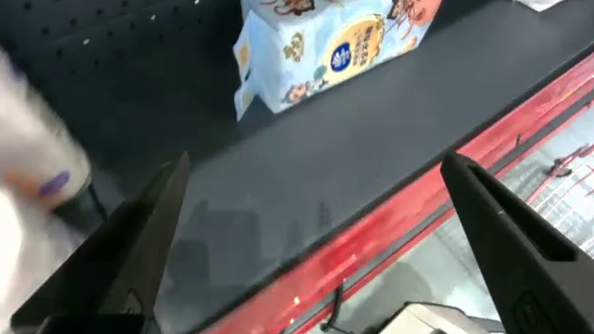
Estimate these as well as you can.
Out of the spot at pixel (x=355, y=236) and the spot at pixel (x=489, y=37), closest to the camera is the spot at pixel (x=355, y=236).
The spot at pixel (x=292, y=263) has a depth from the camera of 27 centimetres.
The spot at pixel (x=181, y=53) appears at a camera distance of 39 centimetres.
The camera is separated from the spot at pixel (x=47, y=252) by 14 centimetres.
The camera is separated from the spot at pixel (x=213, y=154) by 33 centimetres.
